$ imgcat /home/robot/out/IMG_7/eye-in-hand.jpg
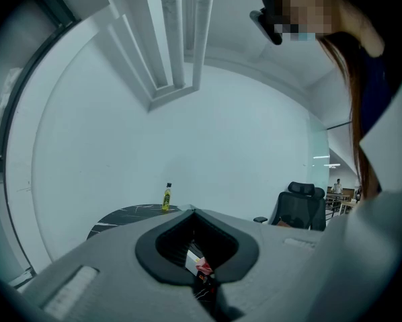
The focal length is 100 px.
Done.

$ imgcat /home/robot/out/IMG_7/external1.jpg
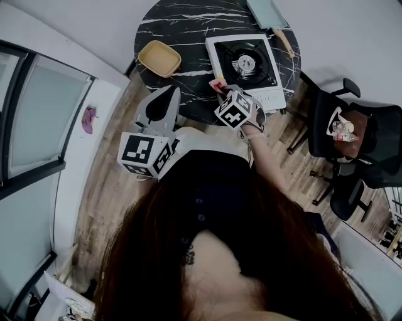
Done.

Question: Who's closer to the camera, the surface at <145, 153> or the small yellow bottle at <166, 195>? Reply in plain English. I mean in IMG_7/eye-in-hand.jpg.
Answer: It looks like the small yellow bottle at <166, 195> is nearer.

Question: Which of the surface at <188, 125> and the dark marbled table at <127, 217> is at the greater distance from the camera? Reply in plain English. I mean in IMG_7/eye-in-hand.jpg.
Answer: The surface at <188, 125>, by depth.

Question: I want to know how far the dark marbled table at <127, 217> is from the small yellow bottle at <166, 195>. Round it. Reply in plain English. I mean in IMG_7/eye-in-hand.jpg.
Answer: Approximately 0.32 m.

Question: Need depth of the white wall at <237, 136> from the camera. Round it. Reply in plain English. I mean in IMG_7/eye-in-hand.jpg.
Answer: 1.13 m, roughly.

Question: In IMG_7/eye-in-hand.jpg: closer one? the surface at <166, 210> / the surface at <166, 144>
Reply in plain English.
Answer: It looks like the surface at <166, 210> is nearer.

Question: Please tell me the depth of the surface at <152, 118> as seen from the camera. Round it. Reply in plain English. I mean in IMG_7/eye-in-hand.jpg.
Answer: About 1.06 m from the camera.

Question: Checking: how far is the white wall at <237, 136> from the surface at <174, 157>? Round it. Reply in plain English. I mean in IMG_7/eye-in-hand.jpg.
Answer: Straight line: 0.75 m.

